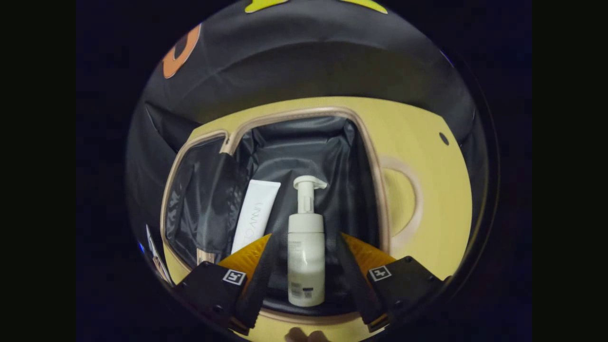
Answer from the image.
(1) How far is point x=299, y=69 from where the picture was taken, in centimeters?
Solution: 31.6cm
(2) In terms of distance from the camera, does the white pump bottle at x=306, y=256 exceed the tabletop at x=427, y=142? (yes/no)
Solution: no
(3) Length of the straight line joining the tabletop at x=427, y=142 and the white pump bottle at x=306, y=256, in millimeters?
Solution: 389mm
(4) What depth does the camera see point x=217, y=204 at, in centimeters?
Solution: 20.9cm
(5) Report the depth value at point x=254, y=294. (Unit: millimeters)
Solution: 64mm
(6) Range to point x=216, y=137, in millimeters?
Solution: 284mm
